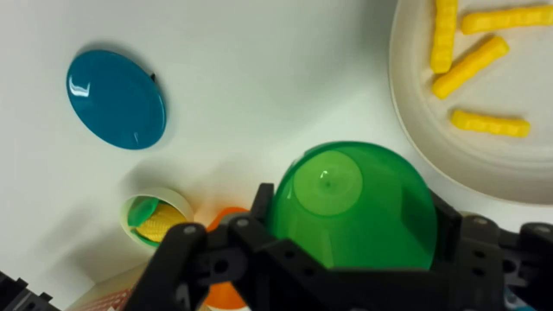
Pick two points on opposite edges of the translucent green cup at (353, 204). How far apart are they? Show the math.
Real size ≈ 6.9 cm
Edge pixels: (272, 203), (433, 206)
Size in pixels = √((433 - 272)² + (206 - 203)²) = 161 px
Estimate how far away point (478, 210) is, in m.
0.296
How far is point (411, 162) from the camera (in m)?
0.281
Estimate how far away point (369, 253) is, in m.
0.151
